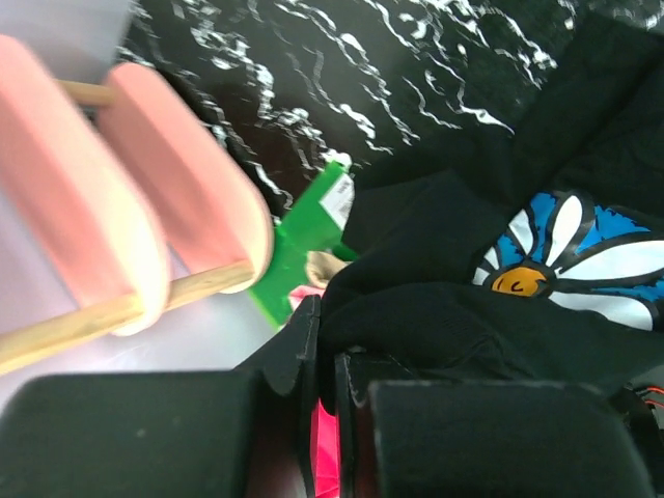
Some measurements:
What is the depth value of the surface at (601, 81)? About 34 cm.
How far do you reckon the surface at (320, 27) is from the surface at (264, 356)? About 46 cm.
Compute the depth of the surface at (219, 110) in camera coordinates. About 55 cm.
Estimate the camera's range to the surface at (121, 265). About 41 cm.
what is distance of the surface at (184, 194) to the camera About 58 cm.
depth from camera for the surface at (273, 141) About 52 cm.
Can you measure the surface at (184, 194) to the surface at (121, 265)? About 20 cm.
